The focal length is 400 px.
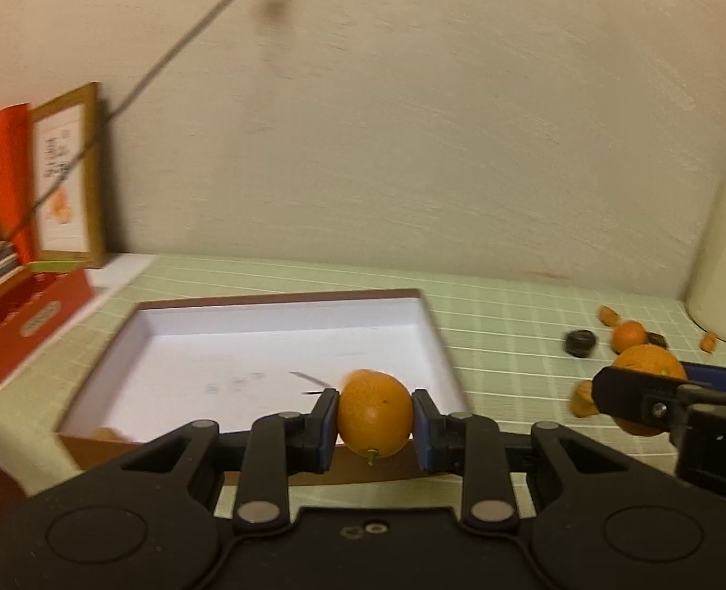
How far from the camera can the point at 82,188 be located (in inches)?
21.98

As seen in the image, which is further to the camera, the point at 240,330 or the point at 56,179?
the point at 56,179

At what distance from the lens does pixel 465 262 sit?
0.555m

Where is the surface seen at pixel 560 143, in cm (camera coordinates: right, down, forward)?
(25.8, -20.2, 44.8)

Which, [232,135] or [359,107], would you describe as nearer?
[359,107]

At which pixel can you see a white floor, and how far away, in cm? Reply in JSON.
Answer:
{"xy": [259, 355], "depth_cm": 38.3}

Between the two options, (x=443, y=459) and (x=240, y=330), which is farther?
(x=240, y=330)

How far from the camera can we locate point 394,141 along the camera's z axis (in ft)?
1.635

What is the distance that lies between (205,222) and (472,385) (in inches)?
19.38

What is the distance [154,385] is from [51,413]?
0.123m

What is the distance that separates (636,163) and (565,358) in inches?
11.95

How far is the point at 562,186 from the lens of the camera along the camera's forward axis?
473mm

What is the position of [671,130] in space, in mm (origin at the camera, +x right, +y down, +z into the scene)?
(426, -233, 389)

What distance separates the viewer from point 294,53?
0.465 metres

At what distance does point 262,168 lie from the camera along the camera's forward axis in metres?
0.551

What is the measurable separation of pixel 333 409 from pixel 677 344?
47.7 cm

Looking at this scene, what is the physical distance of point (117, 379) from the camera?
1.093ft

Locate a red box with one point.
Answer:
(24, 316)

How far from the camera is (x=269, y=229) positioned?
595mm
